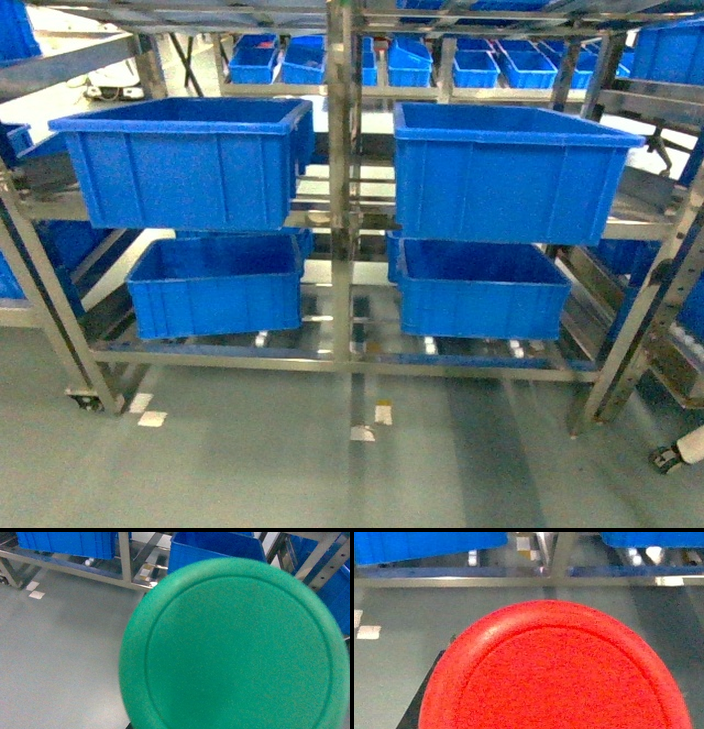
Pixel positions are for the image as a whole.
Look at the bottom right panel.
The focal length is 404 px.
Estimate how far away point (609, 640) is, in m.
0.065
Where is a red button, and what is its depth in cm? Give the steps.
Location: (556, 711)
Edges: (422, 702), (684, 702)
Size in the image = 684 - 422 = 262 px
True size ≈ 4.2 cm
Depth = focal length · true size / size in the image = 404 · 4.2 / 262 = 6.5 cm
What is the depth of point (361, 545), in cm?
101.6
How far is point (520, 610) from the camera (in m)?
0.066
